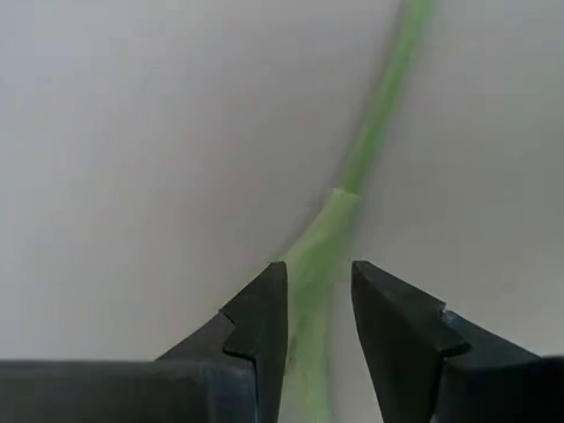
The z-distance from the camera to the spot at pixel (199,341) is 6.1 centimetres.
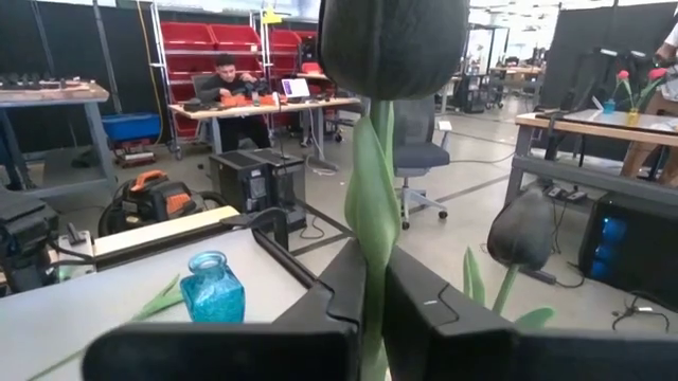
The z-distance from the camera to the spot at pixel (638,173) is 218.4 centimetres.
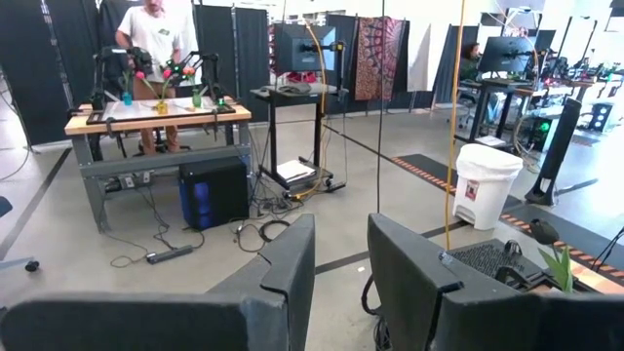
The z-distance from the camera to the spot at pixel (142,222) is 248.2 centimetres.
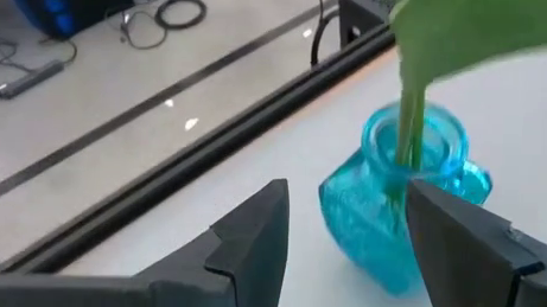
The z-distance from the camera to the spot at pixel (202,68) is 178.8 centimetres.
